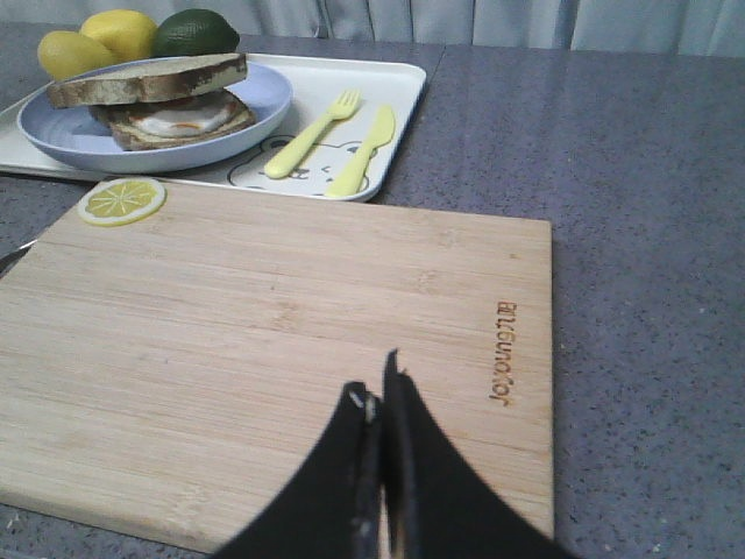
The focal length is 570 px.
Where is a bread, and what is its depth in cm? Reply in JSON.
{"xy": [156, 80], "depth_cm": 42.0}
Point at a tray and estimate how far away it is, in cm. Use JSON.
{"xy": [394, 84], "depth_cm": 58.9}
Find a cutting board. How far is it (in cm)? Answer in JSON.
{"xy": [182, 344], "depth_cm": 30.3}
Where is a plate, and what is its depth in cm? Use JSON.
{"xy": [68, 134], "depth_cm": 49.6}
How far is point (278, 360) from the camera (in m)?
0.292
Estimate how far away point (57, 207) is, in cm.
43.5
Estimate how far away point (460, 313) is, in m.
0.314
